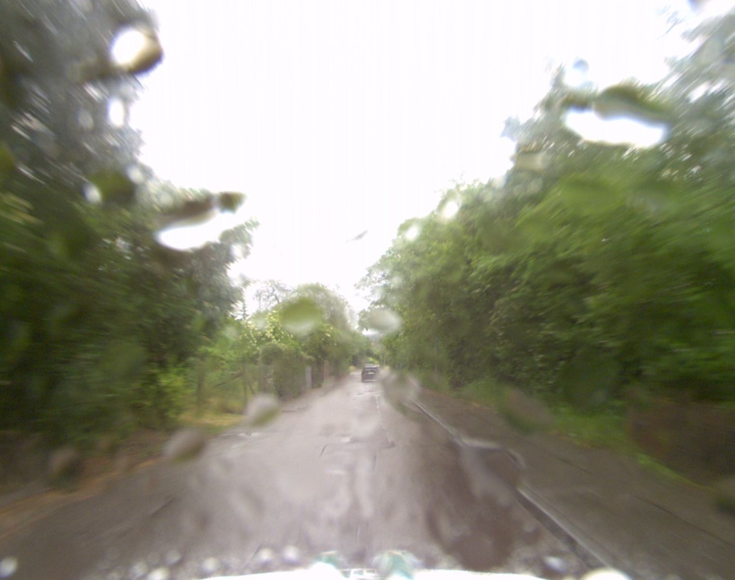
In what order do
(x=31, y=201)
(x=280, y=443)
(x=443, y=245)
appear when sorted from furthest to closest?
1. (x=443, y=245)
2. (x=280, y=443)
3. (x=31, y=201)

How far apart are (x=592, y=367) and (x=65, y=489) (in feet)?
26.8

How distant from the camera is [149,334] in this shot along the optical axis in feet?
35.4

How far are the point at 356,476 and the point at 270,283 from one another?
4878 cm

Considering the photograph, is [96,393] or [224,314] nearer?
[96,393]

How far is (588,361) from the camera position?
9.75 m

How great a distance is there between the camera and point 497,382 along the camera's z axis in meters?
15.4

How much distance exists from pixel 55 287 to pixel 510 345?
9.48m

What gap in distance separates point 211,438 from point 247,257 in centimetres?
404

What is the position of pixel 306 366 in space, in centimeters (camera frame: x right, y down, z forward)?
(-338, 416, 2958)

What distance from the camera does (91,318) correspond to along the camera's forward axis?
686cm

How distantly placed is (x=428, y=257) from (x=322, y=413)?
584 cm

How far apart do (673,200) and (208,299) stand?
8627 millimetres

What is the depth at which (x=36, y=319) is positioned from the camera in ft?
19.3

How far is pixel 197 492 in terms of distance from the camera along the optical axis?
6.28 metres

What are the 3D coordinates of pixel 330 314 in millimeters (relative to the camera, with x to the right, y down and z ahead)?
(-3960, 2697, 57682)

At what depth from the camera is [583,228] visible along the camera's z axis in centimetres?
645

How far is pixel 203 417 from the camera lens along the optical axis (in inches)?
542

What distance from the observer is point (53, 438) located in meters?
5.61

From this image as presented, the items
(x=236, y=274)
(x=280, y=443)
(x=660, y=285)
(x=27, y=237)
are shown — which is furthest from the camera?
(x=236, y=274)

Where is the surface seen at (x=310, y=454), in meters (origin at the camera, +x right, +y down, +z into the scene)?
(-0.96, 2.69, 8.84)

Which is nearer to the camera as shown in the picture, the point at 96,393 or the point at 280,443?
the point at 96,393

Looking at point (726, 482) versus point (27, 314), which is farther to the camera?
point (27, 314)
